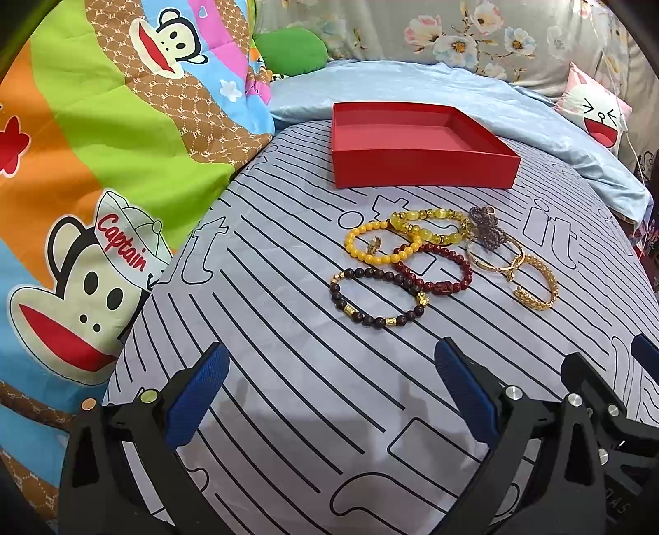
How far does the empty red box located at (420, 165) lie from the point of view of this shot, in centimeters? 25.1 centimeters
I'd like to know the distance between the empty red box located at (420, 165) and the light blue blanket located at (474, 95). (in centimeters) 58.1 centimeters
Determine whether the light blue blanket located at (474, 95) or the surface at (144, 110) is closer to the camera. The surface at (144, 110)
